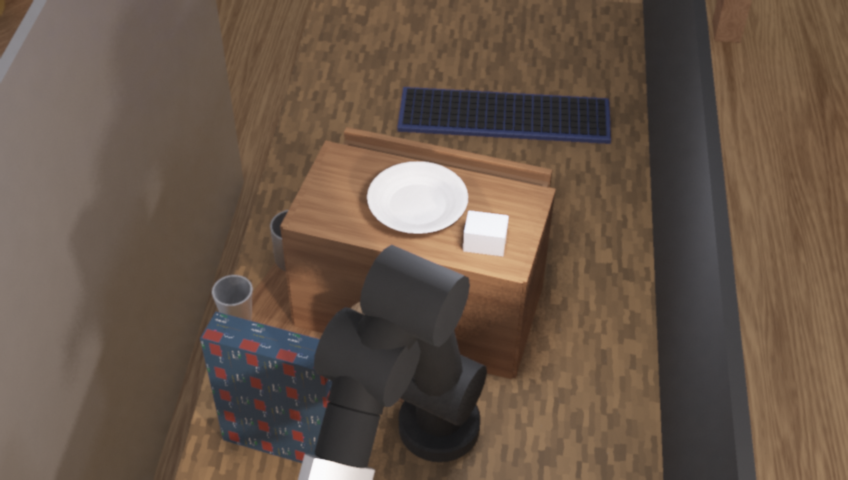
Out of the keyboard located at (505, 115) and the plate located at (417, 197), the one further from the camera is the keyboard.
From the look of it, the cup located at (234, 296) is 6.5 feet from the camera.
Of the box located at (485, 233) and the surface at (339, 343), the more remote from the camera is the box located at (485, 233).
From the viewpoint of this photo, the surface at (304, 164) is 7.4 feet away.
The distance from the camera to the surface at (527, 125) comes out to 7.6 feet.
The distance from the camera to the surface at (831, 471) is 8.5 feet.
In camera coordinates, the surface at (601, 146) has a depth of 7.5 feet.
